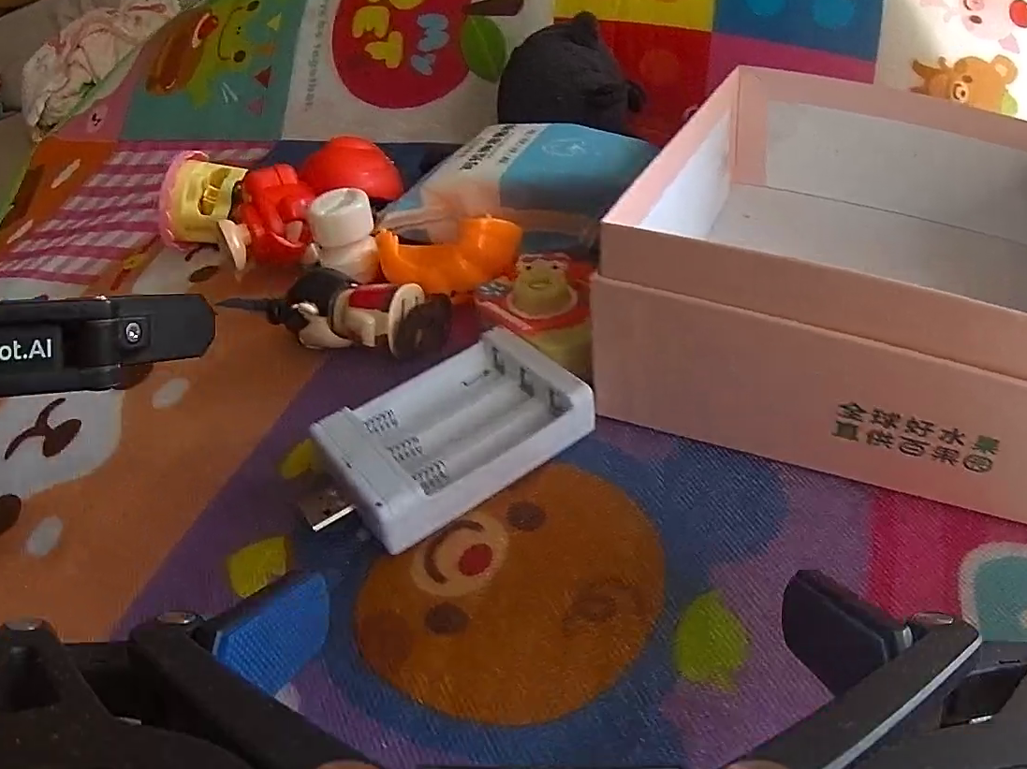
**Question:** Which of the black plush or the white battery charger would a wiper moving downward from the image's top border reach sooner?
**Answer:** the black plush

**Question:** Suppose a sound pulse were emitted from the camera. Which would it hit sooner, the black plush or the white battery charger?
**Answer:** the white battery charger

